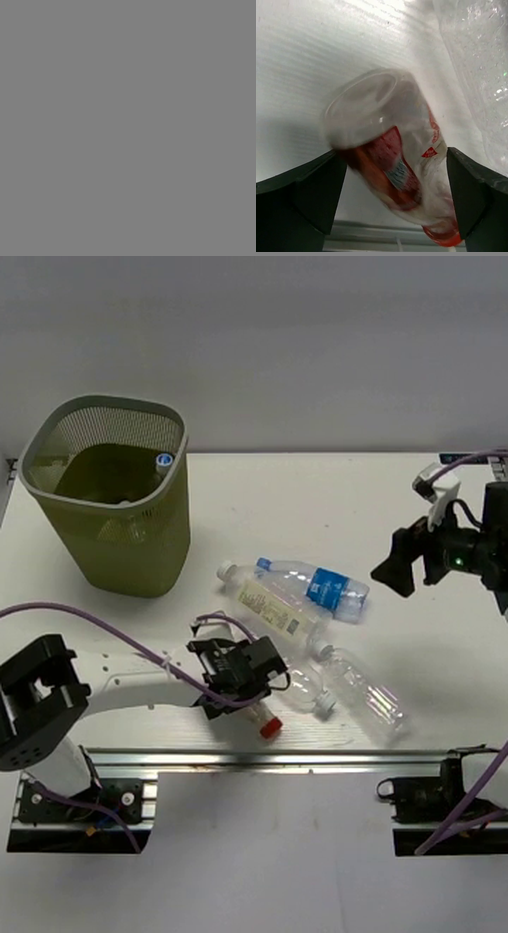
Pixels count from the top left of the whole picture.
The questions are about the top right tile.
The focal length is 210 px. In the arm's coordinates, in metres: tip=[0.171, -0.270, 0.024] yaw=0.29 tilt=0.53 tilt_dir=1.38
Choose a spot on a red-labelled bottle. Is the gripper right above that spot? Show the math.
Red-labelled bottle: pixel (389, 132)
Spot straight below the gripper: (395, 151)
Error right in the picture ≈ -0.007 m
Error up in the picture ≈ 0.024 m
Picture right, in the arm's axes = (cos(yaw), sin(yaw)) = (cos(0.29), sin(0.29)) = (0.958, 0.286)
Picture up, in the arm's axes = (-sin(yaw), cos(yaw)) = (-0.286, 0.958)
Move = error right * picture right + error up * picture up = -0.007 * (0.958, 0.286) + 0.024 * (-0.286, 0.958) = (-0.014, 0.021) m
Target = tip + move = (0.171, -0.270) + (-0.014, 0.021) = (0.157, -0.249) m
Distance to move = sqrt((-0.014)^2 + 0.021^2) = 0.025 m
Lined up (within 0.02 m)? 0.025 >= 0.02, so no
